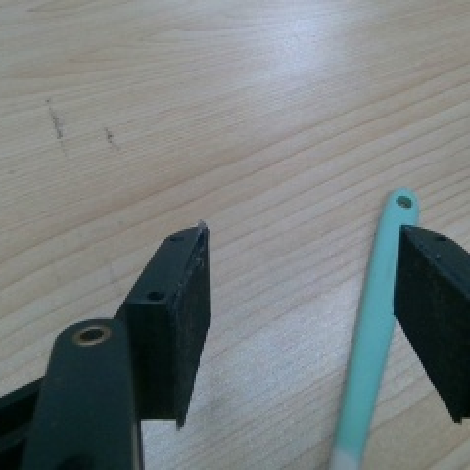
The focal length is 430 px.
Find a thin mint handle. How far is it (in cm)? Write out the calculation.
Pixel: (375, 324)
Edges: (356, 326), (392, 334)
Size in the image = √((392 - 356)² + (334 - 326)²) = 37 px
Actual size ≈ 1.3 cm
Distance from the camera = focal length · actual size / size in the image = 430 · 1.3 / 37 = 15.1 cm
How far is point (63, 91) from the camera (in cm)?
21.8
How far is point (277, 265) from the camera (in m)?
0.17
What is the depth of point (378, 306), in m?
0.16
